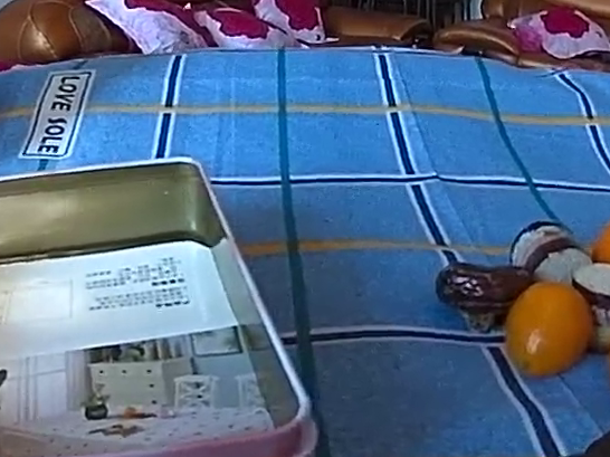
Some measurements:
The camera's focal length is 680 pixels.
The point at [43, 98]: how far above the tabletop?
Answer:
4.1 cm.
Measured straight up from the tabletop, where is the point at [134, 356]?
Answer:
0.0 cm.
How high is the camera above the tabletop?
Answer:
15.2 cm.
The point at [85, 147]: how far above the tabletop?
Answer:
1.8 cm.
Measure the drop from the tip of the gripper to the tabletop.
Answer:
5.9 cm.
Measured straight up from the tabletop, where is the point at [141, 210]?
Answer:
2.1 cm.
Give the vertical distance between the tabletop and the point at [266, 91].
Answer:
3.9 cm.
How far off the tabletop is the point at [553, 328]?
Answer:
1.9 cm.
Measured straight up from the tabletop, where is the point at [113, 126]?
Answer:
2.6 cm.
